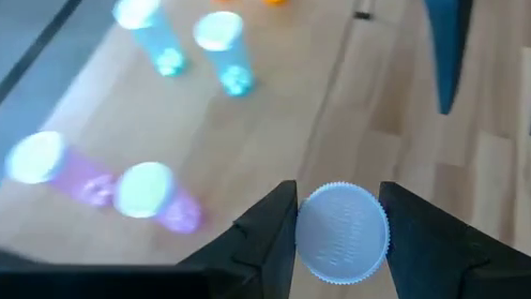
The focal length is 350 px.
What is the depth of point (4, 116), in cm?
142.6
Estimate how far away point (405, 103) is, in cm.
42.7
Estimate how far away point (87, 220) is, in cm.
22.4
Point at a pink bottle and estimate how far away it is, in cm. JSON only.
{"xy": [152, 197], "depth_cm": 16.6}
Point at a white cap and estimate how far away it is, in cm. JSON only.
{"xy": [343, 225], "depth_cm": 9.3}
